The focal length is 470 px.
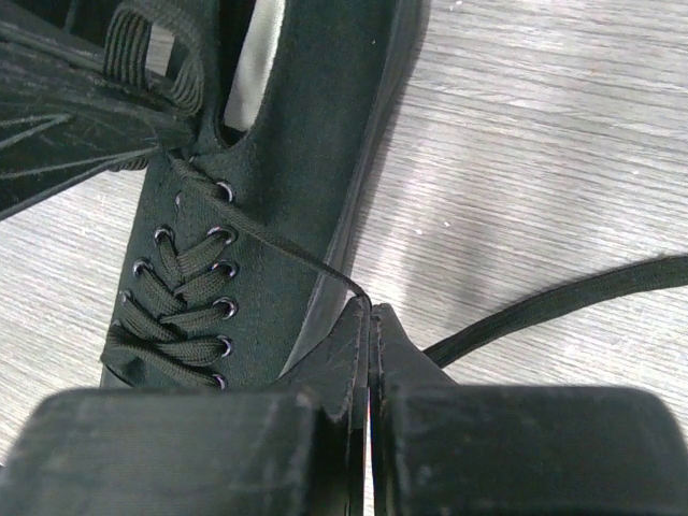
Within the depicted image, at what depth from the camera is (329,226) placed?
17.4 centimetres

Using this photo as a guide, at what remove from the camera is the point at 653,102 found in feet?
0.493

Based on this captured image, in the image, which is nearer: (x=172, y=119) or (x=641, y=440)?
(x=641, y=440)

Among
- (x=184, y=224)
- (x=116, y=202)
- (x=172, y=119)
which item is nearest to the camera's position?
(x=172, y=119)

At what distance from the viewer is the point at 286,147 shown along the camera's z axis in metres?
0.159

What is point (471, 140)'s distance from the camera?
0.574ft

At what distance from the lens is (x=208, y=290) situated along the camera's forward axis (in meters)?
0.175

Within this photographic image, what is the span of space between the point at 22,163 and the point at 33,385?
20.6 centimetres

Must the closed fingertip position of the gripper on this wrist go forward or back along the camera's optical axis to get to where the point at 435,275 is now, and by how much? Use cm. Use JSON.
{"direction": "forward", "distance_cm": 3.9}

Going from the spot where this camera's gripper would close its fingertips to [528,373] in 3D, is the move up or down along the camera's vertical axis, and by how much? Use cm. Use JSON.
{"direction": "down", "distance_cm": 2.9}

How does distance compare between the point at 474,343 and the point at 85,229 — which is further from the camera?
the point at 85,229

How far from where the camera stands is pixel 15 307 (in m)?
0.288

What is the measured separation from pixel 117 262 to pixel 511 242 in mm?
198

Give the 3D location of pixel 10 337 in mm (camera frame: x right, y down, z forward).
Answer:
(-200, 48, 294)

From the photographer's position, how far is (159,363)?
0.183m

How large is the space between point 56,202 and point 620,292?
278mm

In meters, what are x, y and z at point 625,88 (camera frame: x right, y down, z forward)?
(0.097, -0.059, 0.153)

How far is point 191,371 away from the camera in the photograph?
18.3 cm

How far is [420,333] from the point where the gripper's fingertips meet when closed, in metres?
0.054

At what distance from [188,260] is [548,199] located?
13.4cm

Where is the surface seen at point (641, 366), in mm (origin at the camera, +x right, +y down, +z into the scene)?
(111, 40, 164)

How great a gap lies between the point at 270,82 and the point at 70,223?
0.169 m

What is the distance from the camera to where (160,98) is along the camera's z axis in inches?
5.69

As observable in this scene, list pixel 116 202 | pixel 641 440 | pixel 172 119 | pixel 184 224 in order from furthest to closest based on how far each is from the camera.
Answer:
pixel 116 202, pixel 184 224, pixel 172 119, pixel 641 440

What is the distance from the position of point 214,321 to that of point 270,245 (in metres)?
0.038

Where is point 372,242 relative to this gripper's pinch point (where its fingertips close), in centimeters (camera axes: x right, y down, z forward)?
(0.4, -2.4, 4.7)
